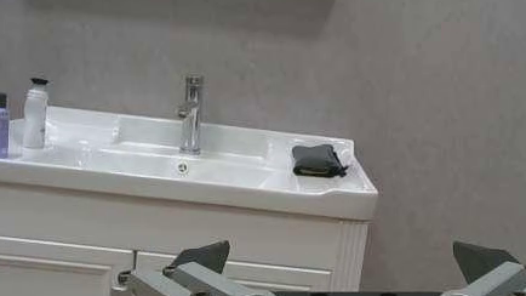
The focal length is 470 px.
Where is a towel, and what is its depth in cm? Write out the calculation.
Position in the image: (319, 160)
Edges: (293, 162), (340, 160)
Size in pixels = √((340 − 293)² + (162 − 160)²) = 47 px
Real size ≈ 11.1 cm
Depth = focal length × real size ÷ size in pixels = 470 × 11.1 ÷ 47 = 111.0 cm
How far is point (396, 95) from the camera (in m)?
1.217
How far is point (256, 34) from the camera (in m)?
1.183
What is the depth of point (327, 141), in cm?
121.3
